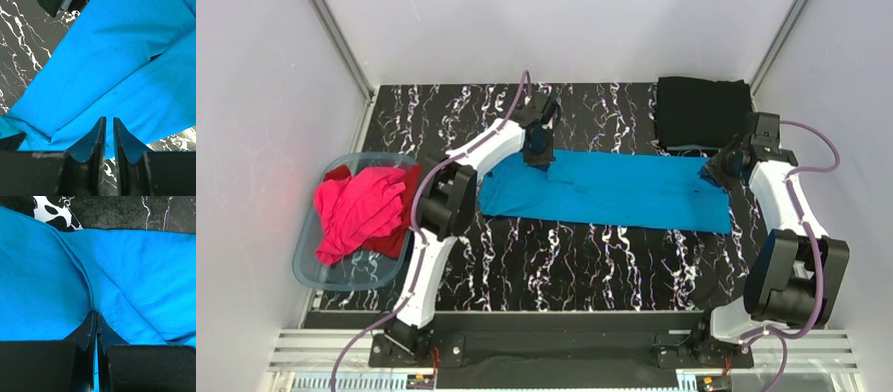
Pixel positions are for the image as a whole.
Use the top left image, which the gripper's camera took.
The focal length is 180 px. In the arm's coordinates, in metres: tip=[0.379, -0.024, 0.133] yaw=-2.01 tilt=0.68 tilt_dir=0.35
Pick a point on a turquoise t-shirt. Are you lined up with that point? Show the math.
Turquoise t-shirt: pixel (114, 69)
Where the gripper would land if it went straight down: (151, 82)
Offset right in the picture ≈ -0.058 m
Offset up in the picture ≈ 0.011 m
Picture right, in the arm's axes = (cos(yaw), sin(yaw)) = (cos(-2.01), sin(-2.01)) = (-0.425, -0.905)
Picture up, in the arm's axes = (-sin(yaw), cos(yaw)) = (0.905, -0.425)
Move = offset right · picture right + offset up · picture up = -0.058 · (-0.425, -0.905) + 0.011 · (0.905, -0.425) = (0.035, 0.048) m
Target = tip + move = (0.379, -0.024) + (0.035, 0.048) = (0.414, 0.024) m
Length of the move = √(0.035² + 0.048²) = 0.059 m
Lined up (within 0.02 m)? 0.059 ≥ 0.02, so no
